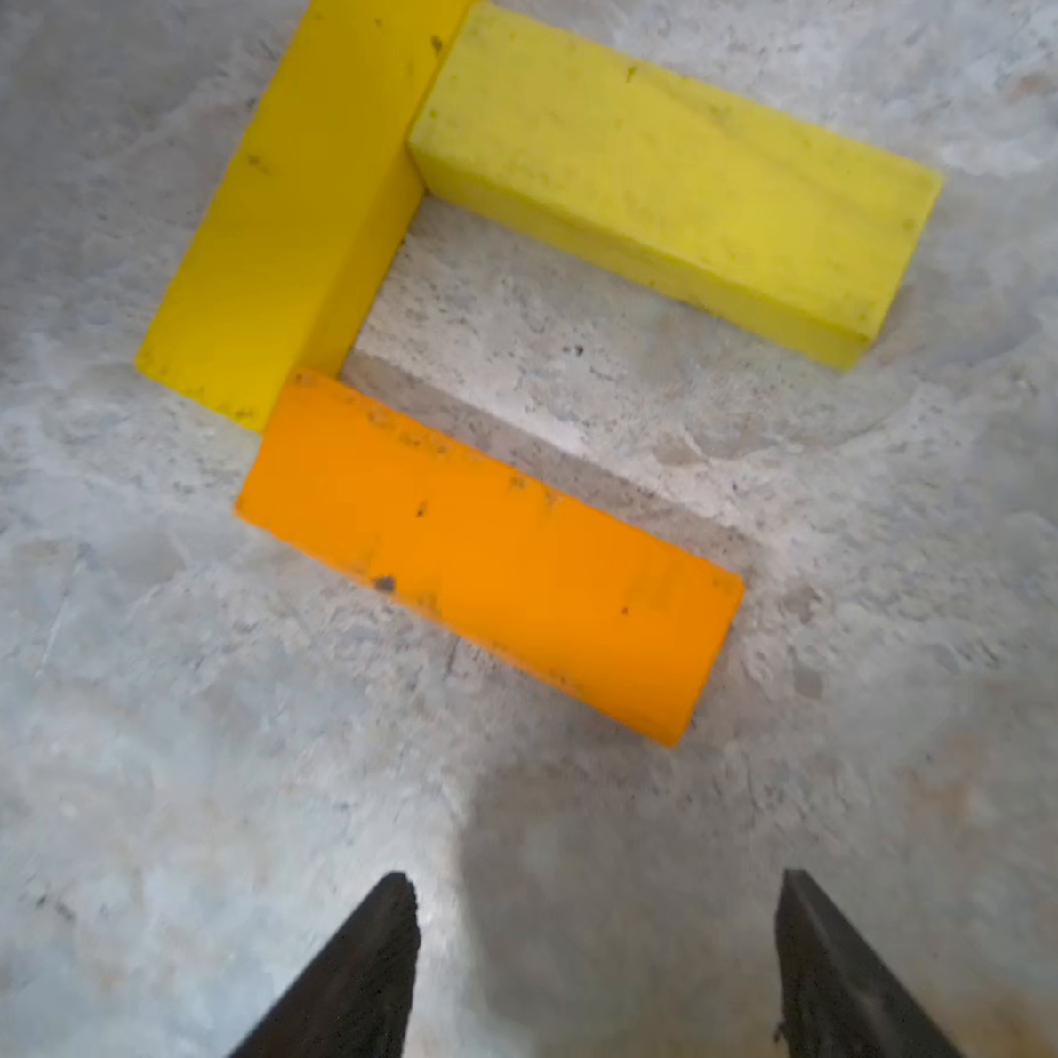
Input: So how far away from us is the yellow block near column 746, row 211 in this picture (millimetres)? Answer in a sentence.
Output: From the viewpoint of this photo, the yellow block near column 746, row 211 is 101 millimetres away.
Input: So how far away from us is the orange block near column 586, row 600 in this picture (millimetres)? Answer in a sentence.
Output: From the viewpoint of this photo, the orange block near column 586, row 600 is 99 millimetres away.
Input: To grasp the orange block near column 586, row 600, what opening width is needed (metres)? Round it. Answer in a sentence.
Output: For the orange block near column 586, row 600, the width is 0.03 metres.
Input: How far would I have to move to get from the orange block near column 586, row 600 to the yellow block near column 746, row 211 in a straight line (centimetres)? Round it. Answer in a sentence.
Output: The orange block near column 586, row 600 and the yellow block near column 746, row 211 are 7 centimetres apart.
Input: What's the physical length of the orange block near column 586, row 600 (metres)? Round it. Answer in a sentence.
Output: Taking its longest dimension, the orange block near column 586, row 600 measures about 0.09 metres.
